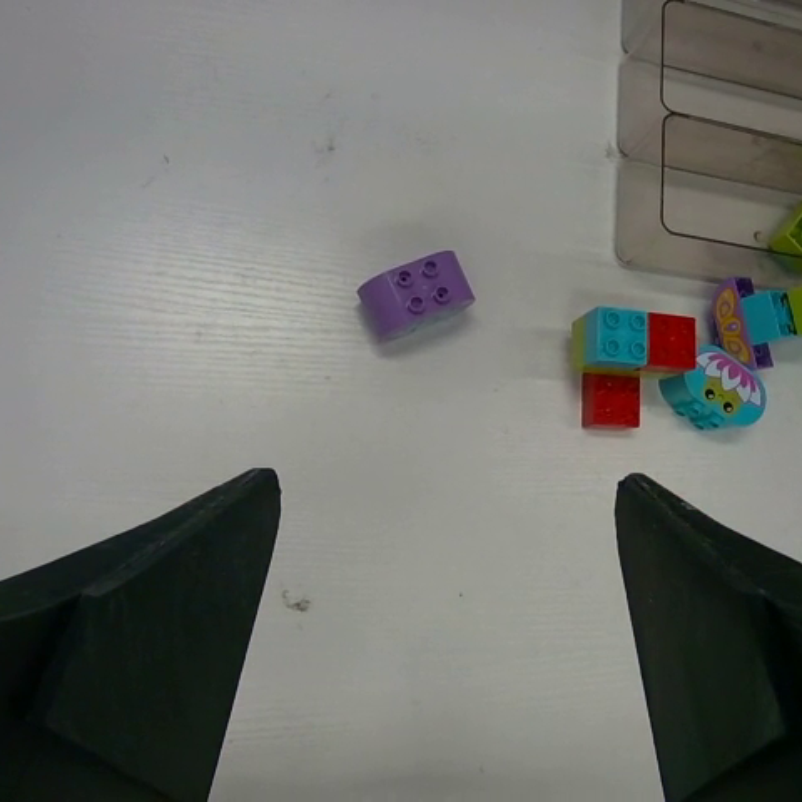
Question: If the photo were rotated 90 degrees clockwise, would the red brick near <610, 403> appear above or below the purple brick near <418, 296>? Format: JSON
Answer: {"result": "below"}

Question: Claim one: the red brick near <610, 403> sits left of the purple brick near <418, 296>. Claim two: the red brick near <610, 403> sits right of the purple brick near <418, 296>. Which claim is true, the first claim or the second claim? Format: JSON
Answer: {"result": "the second claim"}

